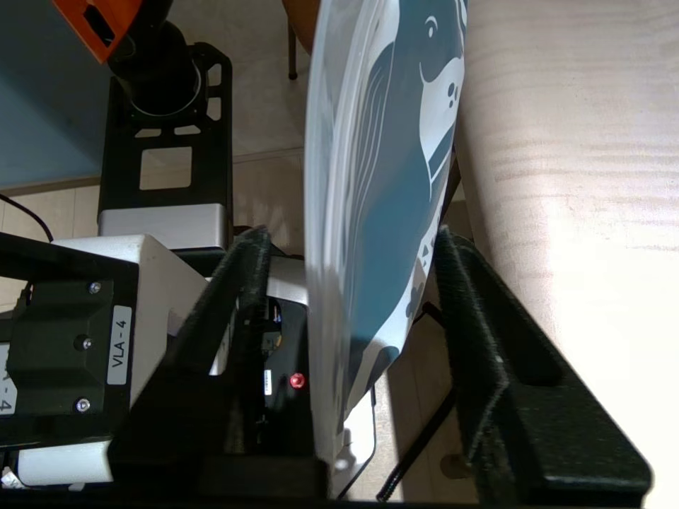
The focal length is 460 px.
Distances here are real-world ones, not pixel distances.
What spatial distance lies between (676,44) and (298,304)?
2.037ft

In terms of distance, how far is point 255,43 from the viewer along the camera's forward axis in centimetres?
141.0

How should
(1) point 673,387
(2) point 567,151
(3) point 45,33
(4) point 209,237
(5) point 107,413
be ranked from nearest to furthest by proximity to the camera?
(5) point 107,413 < (1) point 673,387 < (2) point 567,151 < (4) point 209,237 < (3) point 45,33

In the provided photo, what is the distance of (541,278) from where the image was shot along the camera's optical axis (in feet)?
0.97

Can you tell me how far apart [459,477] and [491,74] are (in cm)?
87.6

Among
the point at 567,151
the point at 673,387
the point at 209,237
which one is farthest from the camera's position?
the point at 209,237

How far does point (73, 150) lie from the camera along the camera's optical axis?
1125 millimetres

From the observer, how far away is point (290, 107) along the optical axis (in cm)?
132.1

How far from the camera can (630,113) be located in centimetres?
32.1

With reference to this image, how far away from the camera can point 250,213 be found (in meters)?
1.22

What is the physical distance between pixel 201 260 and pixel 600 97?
1.307ft

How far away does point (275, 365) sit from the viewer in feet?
2.59

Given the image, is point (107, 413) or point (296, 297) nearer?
point (107, 413)

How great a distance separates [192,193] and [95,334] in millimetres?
328

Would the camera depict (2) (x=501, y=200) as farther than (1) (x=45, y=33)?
No

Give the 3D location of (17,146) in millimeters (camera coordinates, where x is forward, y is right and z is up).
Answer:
(1074, -798, 268)

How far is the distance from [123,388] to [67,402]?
0.03 meters

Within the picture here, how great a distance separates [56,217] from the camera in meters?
1.25

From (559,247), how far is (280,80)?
4.007 feet

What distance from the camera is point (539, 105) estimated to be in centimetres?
32.7

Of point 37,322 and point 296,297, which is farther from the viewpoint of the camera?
point 296,297

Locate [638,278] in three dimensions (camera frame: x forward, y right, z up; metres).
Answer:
(0.287, 0.184, -0.015)

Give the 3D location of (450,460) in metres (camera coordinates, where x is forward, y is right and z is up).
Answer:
(0.974, 0.234, -0.437)
